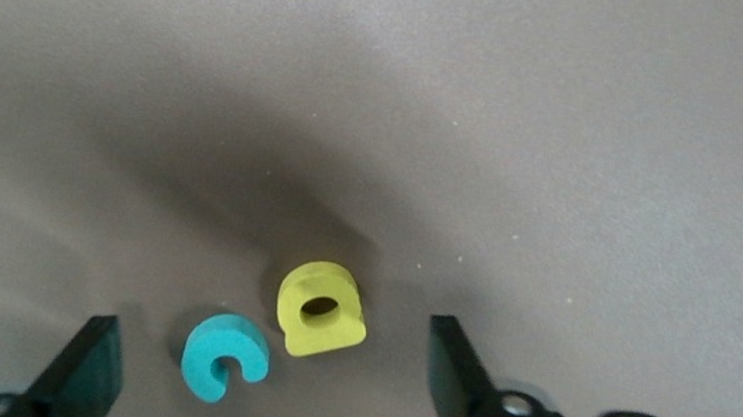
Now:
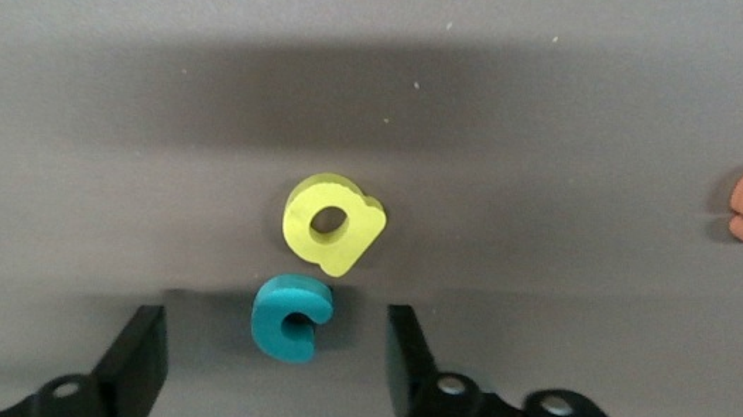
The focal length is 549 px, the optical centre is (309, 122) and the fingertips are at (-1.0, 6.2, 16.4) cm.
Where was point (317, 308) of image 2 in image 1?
[252, 360]
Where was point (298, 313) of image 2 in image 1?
[232, 357]
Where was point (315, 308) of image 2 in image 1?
[250, 360]
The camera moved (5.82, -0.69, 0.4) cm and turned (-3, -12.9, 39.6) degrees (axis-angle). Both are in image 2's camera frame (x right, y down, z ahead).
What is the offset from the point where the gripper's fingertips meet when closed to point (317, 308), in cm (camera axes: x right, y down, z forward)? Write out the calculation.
Same point in image 1: (252, 360)
Lens distortion: small
With the camera's turn undone = (252, 360) rotated by (3, 12.9, -39.6) degrees = (525, 276)
Disparity in x = 525 − 317 = 208 px
Pixels from centre = 525 − 309 = 216 px
Depth = (focal length × move right − pixels from centre × move ahead) / disparity = (549 × 5.82 − 216 × 0.4) / 208 = (3195.18 − 86.4) / 208 = 3108.78 / 208 = 14.9 cm
Right of the camera = (x − centre x) × depth / focal length = (317 − 309) × 14.9 / 549 = 0.2 cm
Down from the camera = (y − centre y) × depth / focal length = (308 − 122) × 14.9 / 549 = 5.0 cm
Offset = (right, down, depth) − fingertips = (0.2, 5.0, 14.9) − (-1.0, 6.2, 16.4) = (1.2, -1.2, -1.5) cm
Between the fingers? maybe
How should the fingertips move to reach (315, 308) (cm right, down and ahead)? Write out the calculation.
Same point in image 1: (250, 360)
Lens distortion: small
With the camera's turn undone = (250, 360) rotated by (3, 12.9, -39.6) degrees = (523, 277)
Disparity in x = 523 − 315 = 208 px
Pixels from centre = 523 − 309 = 214 px
Depth = (focal length × move right − pixels from centre × move ahead) / disparity = (549 × 5.82 − 214 × 0.4) / 208 = (3195.18 − 85.6) / 208 = 3109.58 / 208 = 14.9 cm
Right of the camera = (x − centre x) × depth / focal length = (315 − 309) × 14.9 / 549 = 0.2 cm
Down from the camera = (y − centre y) × depth / focal length = (308 − 122) × 14.9 / 549 = 5.0 cm
Offset = (right, down, depth) − fingertips = (0.2, 5.0, 14.9) − (-1.0, 6.2, 16.4) = (1.2, -1.2, -1.5) cm
Between the fingers? maybe
